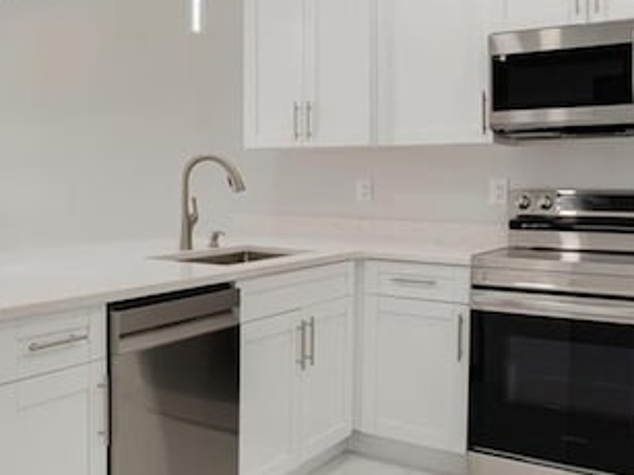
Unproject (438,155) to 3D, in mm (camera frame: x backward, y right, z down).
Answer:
(-3803, 562, -394)

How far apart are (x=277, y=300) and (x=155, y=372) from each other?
722mm

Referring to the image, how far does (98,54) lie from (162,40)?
1.87ft

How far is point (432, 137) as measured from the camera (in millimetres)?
3512

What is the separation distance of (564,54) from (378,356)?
141 cm

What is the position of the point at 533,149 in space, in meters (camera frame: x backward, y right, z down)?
(-3.57, 0.92, -0.39)

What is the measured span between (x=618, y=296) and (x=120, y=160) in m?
3.03

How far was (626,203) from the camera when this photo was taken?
3359 mm

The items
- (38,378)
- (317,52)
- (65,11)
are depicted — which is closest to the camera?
(38,378)

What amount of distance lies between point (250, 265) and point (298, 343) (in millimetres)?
449

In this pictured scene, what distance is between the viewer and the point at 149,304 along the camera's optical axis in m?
2.19

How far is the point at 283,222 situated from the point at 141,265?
1.73 metres

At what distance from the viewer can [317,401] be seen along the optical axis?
10.3 ft

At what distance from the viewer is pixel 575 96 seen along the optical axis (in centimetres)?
312

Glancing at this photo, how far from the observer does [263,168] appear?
14.2ft

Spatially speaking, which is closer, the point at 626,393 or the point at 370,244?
the point at 626,393

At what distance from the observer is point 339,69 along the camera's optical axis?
3605 mm

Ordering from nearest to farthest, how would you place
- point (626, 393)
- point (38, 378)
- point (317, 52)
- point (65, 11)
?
point (38, 378) < point (626, 393) < point (317, 52) < point (65, 11)

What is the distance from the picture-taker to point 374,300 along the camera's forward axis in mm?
3381

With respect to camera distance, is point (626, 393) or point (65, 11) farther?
point (65, 11)

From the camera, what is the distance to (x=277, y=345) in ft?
9.33

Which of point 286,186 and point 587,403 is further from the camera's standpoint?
point 286,186

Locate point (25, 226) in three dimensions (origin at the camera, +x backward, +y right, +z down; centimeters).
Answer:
(-531, -209, -7)
